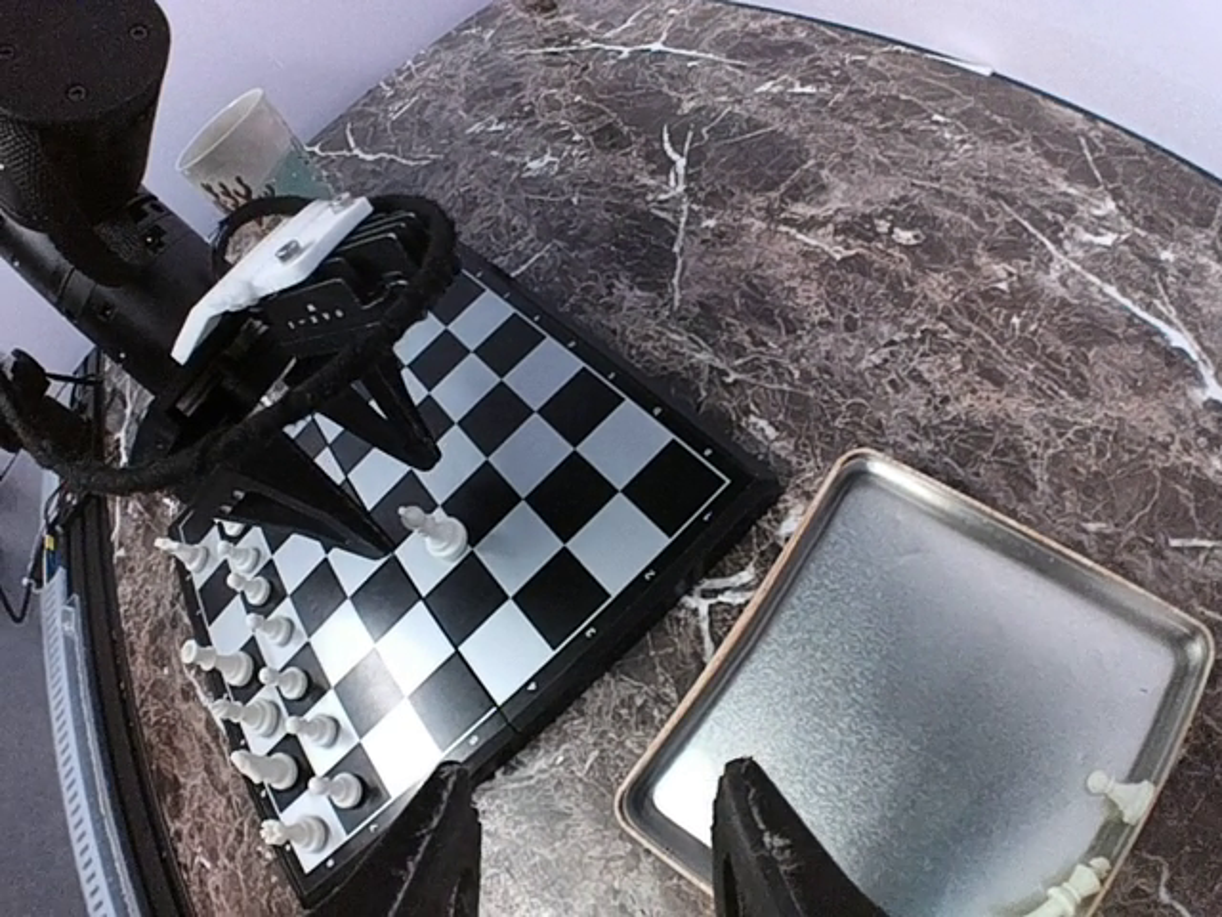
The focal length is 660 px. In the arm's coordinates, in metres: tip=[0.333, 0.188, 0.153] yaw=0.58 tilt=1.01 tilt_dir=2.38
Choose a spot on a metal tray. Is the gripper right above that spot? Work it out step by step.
Metal tray: pixel (930, 669)
Spot straight below the gripper: (737, 793)
Error right in the picture ≈ 0.075 m
Error up in the picture ≈ 0.036 m
Picture right, in the arm's axes = (cos(yaw), sin(yaw)) = (cos(0.58), sin(0.58)) = (0.836, 0.548)
Picture up, in the arm's axes = (-sin(yaw), cos(yaw)) = (-0.548, 0.836)
Move = error right × picture right + error up × picture up = 0.075 × (0.836, 0.548) + 0.036 × (-0.548, 0.836) = (0.043, 0.071) m
Target = tip + move = (0.333, 0.188) + (0.043, 0.071) = (0.376, 0.259) m
Length of the move = √(0.043² + 0.071²) = 0.083 m
Lined up (within 0.02 m)? 0.083 ≥ 0.02, so no
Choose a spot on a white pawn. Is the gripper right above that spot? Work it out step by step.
White pawn: pixel (443, 533)
Spot straight below the gripper: (737, 793)
Error right in the picture ≈ -0.114 m
Error up in the picture ≈ 0.109 m
Picture right, in the arm's axes = (cos(yaw), sin(yaw)) = (cos(0.58), sin(0.58)) = (0.836, 0.548)
Picture up, in the arm's axes = (-sin(yaw), cos(yaw)) = (-0.548, 0.836)
Move = error right × picture right + error up × picture up = -0.114 × (0.836, 0.548) + 0.109 × (-0.548, 0.836) = (-0.155, 0.029) m
Target = tip + move = (0.333, 0.188) + (-0.155, 0.029) = (0.178, 0.217) m
Length of the move = √((-0.155)² + 0.029²) = 0.158 m
Lined up (within 0.02 m)? 0.158 ≥ 0.02, so no
